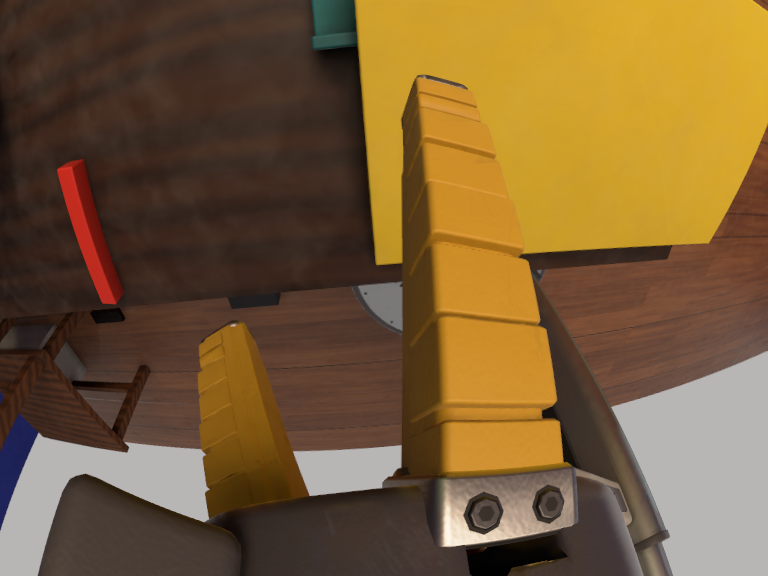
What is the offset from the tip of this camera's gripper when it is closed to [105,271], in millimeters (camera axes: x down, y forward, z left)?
(-17, 162, 290)

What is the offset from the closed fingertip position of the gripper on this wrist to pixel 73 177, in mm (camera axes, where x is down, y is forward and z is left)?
(-100, 95, 282)

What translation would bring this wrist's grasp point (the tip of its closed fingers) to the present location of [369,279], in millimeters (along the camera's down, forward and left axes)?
(-8, 214, 13)

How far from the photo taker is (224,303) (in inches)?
50.60

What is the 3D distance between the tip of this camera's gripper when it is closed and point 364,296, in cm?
85.5

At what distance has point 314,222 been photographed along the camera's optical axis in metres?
0.314

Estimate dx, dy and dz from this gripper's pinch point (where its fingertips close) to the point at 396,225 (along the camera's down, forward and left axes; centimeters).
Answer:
(-5.2, 16.2, -1.1)

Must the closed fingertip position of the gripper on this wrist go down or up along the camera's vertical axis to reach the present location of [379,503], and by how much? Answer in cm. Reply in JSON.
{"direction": "down", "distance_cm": 2.4}

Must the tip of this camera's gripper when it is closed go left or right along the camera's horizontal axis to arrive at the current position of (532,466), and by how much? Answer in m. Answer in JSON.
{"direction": "right", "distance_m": 0.019}

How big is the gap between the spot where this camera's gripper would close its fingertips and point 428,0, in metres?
0.177

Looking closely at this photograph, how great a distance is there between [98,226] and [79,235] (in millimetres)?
23

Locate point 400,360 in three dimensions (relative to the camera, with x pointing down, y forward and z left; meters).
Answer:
(0.309, 1.530, -0.070)

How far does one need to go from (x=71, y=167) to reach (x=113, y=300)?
15.3 centimetres

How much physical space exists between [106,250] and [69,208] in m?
0.064

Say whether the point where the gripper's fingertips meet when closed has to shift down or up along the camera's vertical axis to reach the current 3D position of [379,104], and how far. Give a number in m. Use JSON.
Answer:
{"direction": "up", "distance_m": 0.122}

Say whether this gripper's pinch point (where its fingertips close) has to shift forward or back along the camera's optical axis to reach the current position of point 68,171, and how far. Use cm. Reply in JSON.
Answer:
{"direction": "forward", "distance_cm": 9.0}

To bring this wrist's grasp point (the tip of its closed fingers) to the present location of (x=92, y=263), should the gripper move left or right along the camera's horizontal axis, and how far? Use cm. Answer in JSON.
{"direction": "left", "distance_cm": 29.9}

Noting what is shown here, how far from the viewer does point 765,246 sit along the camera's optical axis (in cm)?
129.6

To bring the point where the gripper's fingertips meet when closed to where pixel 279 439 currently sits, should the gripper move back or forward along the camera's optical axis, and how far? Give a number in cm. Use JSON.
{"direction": "back", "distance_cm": 4.5}

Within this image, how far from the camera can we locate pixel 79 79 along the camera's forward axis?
202 millimetres
